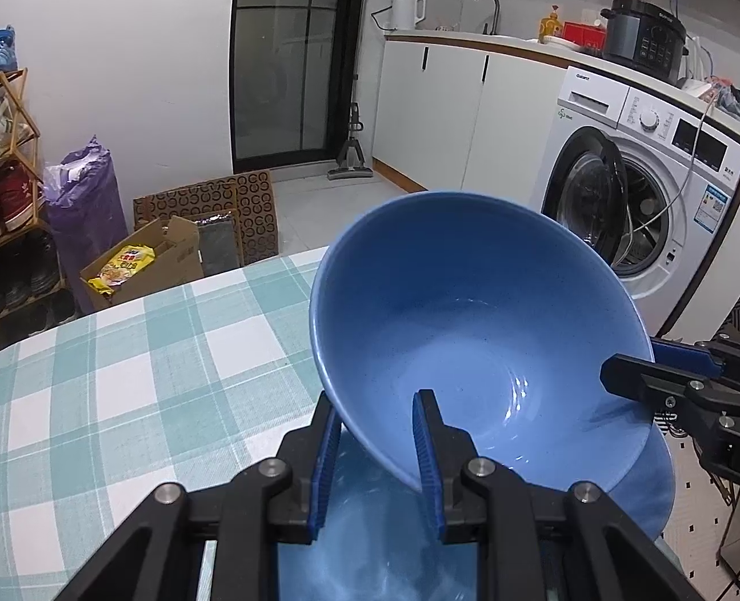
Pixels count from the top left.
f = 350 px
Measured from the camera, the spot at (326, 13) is 137.4 cm away.
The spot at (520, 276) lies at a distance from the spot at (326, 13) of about 192.2 cm.
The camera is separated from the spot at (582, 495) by 6.2 cm.
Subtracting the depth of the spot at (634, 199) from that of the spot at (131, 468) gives -57.6 cm.
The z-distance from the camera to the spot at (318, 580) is 18.3 cm.
